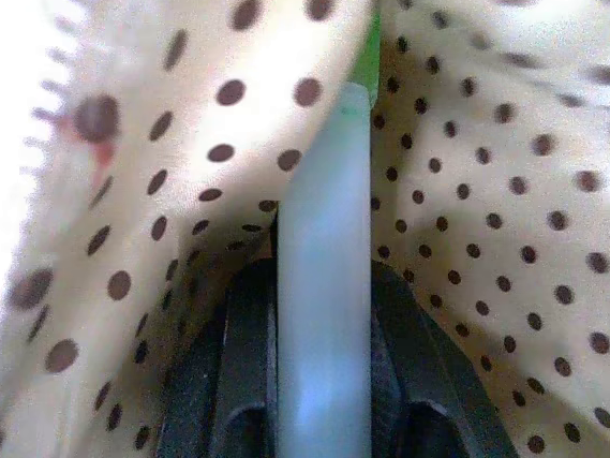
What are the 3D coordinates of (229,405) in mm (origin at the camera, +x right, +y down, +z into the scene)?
(-10, 24, 56)

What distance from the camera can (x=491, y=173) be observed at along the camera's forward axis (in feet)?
0.273

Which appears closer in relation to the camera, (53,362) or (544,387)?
(53,362)

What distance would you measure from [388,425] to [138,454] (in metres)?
0.044

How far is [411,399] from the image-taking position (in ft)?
0.186

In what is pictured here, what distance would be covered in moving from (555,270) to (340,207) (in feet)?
0.142

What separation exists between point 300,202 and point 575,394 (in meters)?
0.062

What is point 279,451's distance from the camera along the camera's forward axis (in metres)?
0.066

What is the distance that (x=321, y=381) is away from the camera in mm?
66

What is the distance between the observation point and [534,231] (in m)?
0.080

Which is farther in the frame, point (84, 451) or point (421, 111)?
point (421, 111)

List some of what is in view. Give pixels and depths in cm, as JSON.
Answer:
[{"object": "light green marker", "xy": [323, 236], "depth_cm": 6.7}]

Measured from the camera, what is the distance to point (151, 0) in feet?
0.165

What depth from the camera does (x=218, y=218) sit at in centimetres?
6.9

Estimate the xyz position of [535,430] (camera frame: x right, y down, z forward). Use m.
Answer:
(0.045, 0.040, 0.084)

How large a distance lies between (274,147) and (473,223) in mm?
48

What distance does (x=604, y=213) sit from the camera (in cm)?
7.2
